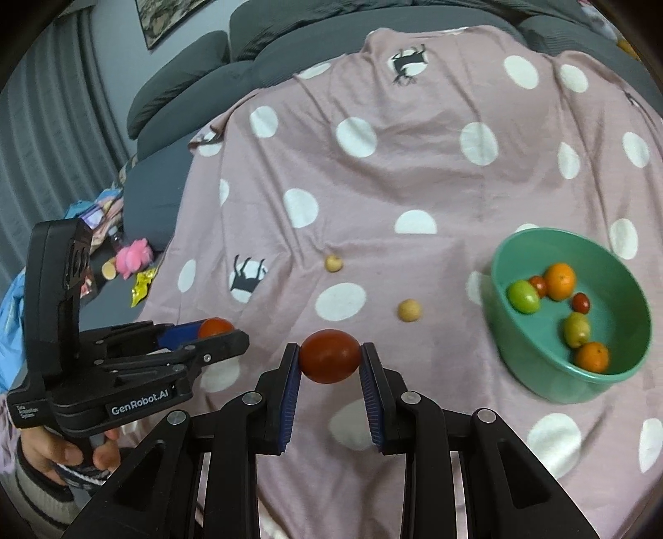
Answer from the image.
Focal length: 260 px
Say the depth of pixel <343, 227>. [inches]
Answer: 16.0 inches.
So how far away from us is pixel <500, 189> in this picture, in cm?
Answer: Pixel <500, 189> sits about 33.4 centimeters away.
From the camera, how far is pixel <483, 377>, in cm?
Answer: 17.1 centimeters or so.
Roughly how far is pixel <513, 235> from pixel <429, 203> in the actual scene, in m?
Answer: That's roughly 0.182 meters.
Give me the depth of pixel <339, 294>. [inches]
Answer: Somewhere near 14.0 inches.
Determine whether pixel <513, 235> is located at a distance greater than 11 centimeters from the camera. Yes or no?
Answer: yes
